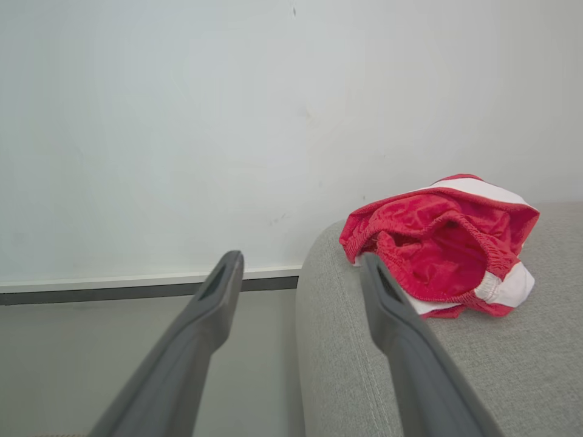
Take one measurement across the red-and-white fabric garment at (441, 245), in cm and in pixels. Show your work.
True size ~ 16.6 cm
Edges: (342, 245), (522, 245)
Size in pixels = 522 - 342 = 180 px
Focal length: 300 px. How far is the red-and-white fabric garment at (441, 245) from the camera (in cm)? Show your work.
Distance = focal length * true size / size in pixels = 300 * 16.6 / 180 = 27.7 cm
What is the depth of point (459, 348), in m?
0.219
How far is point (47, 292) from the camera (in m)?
0.703
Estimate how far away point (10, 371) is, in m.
0.561
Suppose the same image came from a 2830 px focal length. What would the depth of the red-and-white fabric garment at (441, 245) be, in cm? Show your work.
Distance = focal length * true size / size in pixels = 2830 * 16.6 / 180 = 261.0 cm
